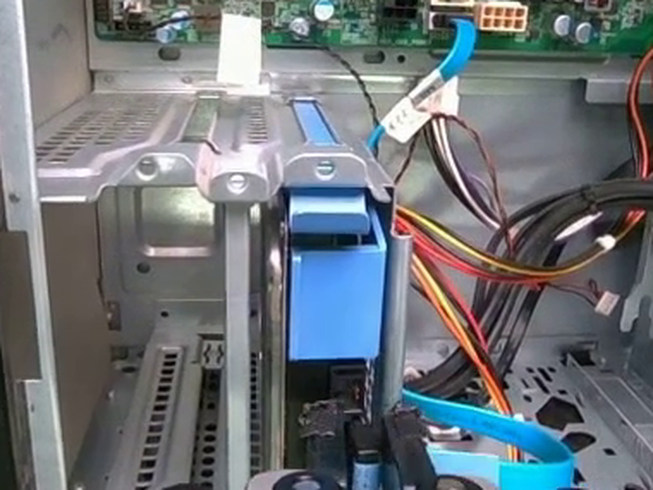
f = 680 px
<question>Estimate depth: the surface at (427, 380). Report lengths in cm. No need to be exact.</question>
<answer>Looking through the camera, the surface at (427, 380) is about 27 cm away.</answer>
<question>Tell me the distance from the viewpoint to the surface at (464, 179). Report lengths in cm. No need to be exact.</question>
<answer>The z-distance from the camera to the surface at (464, 179) is 28 cm.</answer>
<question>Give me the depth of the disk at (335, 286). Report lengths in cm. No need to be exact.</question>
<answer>Seen from the camera, the disk at (335, 286) lies at a depth of 15 cm.</answer>
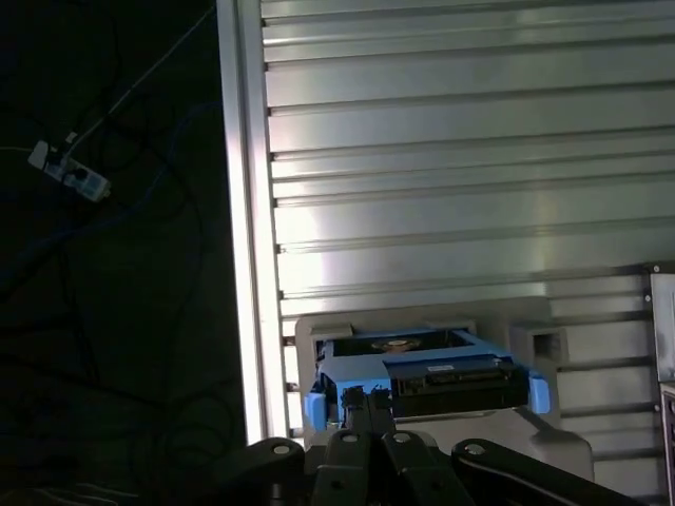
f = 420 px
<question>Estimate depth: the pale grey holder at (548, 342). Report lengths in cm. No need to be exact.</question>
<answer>Looking through the camera, the pale grey holder at (548, 342) is about 33 cm away.</answer>
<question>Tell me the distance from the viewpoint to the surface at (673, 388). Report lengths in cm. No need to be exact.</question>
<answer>The z-distance from the camera to the surface at (673, 388) is 33 cm.</answer>
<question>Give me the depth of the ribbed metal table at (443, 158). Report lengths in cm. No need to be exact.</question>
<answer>Seen from the camera, the ribbed metal table at (443, 158) lies at a depth of 36 cm.</answer>
